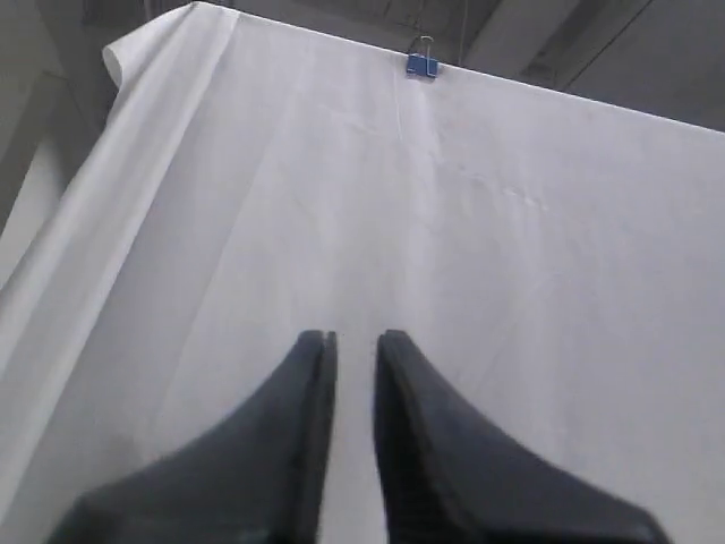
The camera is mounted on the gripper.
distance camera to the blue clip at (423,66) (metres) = 0.444
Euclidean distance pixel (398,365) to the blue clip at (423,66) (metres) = 0.386
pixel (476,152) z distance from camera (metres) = 0.408
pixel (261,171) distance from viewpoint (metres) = 0.362
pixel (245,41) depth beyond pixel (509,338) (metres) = 0.069
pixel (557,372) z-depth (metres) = 0.339
